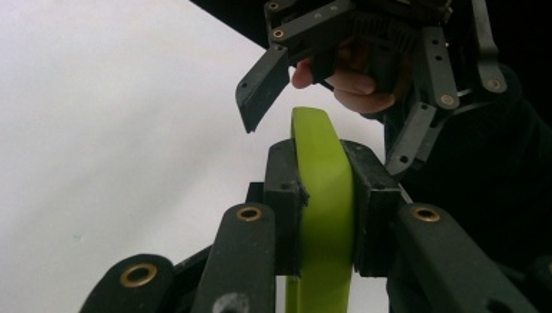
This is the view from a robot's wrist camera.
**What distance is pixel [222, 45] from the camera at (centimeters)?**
45.0 cm

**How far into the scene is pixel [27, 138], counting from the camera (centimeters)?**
23.5 cm

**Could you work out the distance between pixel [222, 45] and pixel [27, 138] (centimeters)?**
28.1 cm

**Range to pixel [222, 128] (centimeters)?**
34.0 cm

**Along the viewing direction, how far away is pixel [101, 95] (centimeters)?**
29.4 cm

